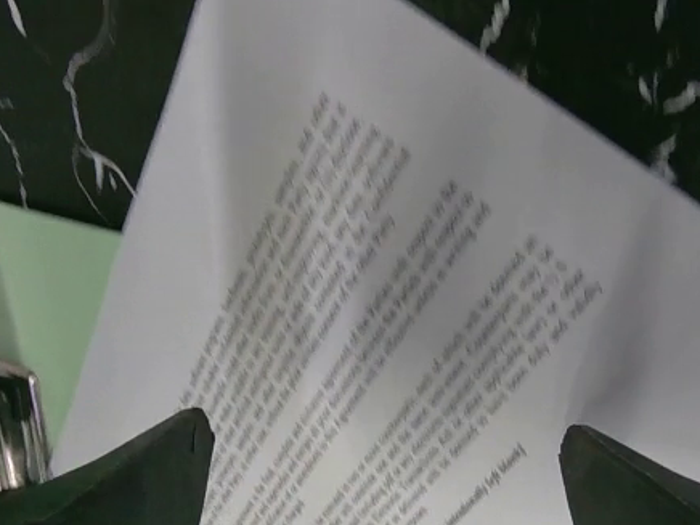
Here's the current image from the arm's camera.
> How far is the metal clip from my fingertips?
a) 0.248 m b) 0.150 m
b
